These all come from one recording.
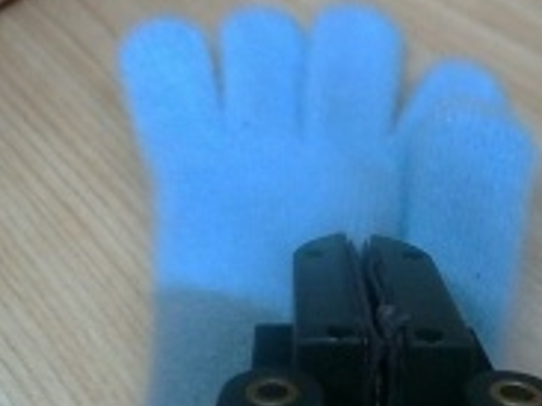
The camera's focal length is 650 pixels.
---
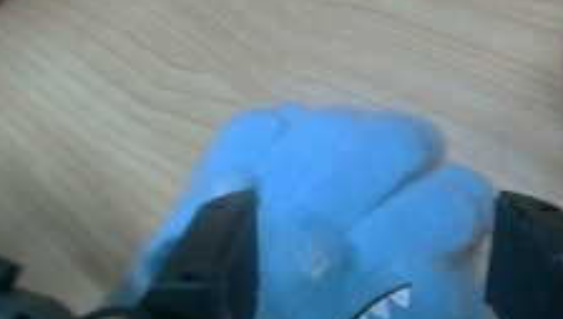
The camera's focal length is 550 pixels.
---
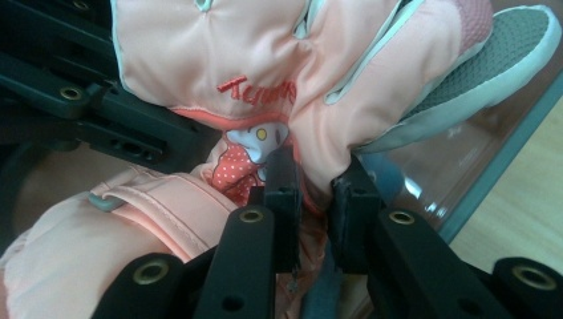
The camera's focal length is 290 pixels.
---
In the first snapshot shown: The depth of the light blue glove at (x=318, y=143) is 11.6 cm.
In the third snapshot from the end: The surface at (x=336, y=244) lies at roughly 9.6 cm from the camera.
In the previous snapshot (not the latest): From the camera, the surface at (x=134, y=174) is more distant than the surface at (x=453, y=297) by 7.1 cm.
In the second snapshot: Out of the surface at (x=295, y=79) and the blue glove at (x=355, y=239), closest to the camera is the blue glove at (x=355, y=239).
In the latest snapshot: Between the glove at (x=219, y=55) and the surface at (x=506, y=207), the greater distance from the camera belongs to the surface at (x=506, y=207).
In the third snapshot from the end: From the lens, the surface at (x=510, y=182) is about 10.2 cm away.
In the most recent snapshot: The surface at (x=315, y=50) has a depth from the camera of 7.6 cm.
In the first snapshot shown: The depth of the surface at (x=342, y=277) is 8.7 cm.
